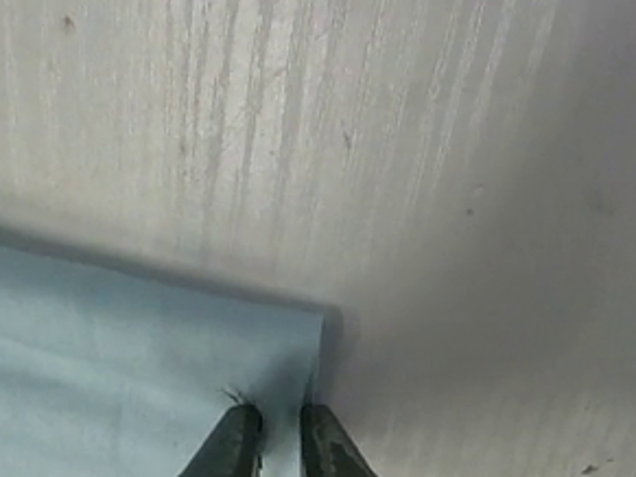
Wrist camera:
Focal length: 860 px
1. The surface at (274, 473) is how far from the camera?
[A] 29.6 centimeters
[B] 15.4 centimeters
[B]
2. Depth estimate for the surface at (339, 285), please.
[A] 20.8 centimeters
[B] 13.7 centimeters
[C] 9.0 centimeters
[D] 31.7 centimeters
[B]
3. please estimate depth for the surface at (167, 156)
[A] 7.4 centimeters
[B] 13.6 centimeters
[B]
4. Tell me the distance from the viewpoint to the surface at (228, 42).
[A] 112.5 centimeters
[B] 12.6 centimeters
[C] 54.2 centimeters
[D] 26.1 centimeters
[B]
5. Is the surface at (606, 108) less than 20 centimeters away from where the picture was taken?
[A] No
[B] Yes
[B]
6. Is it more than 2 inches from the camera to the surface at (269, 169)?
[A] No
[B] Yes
[B]
